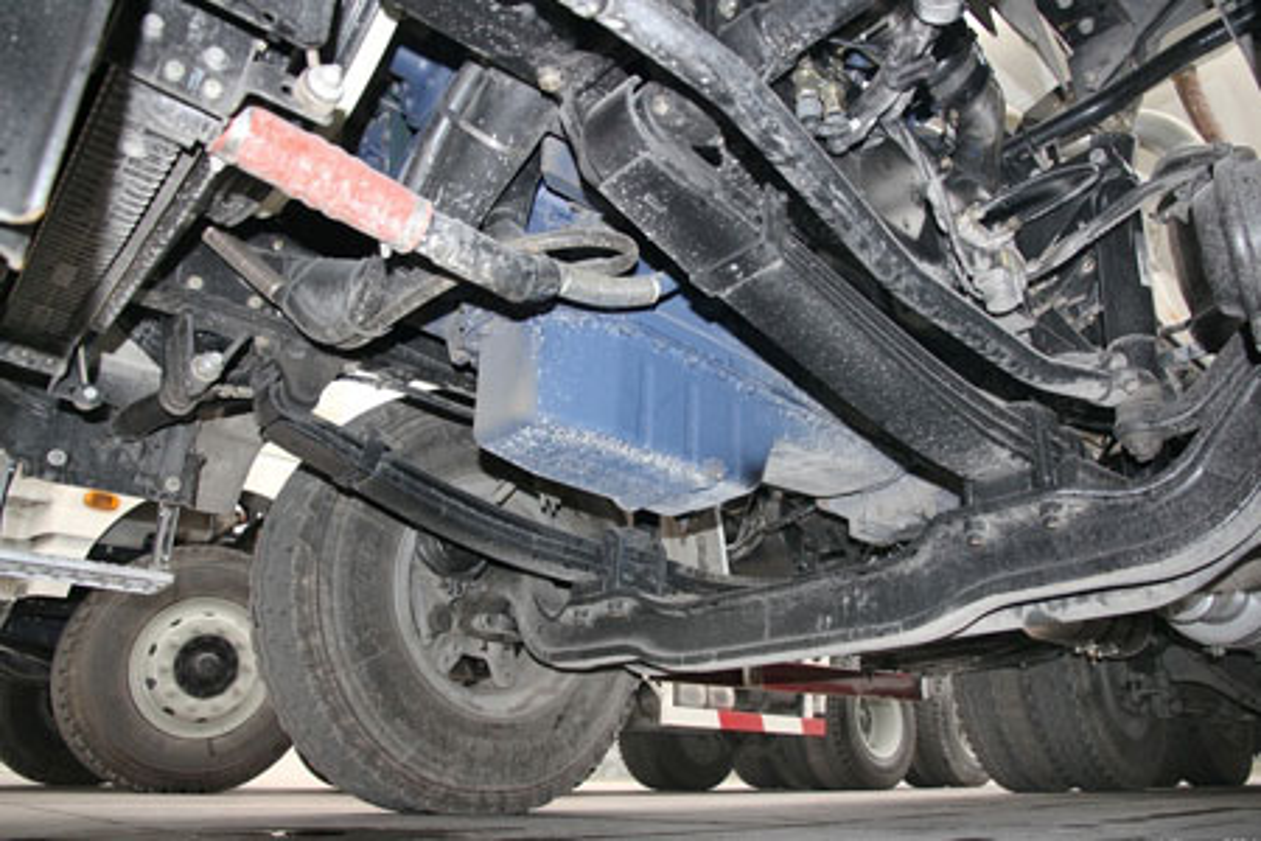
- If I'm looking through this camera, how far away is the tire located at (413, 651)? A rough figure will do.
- 272 centimetres
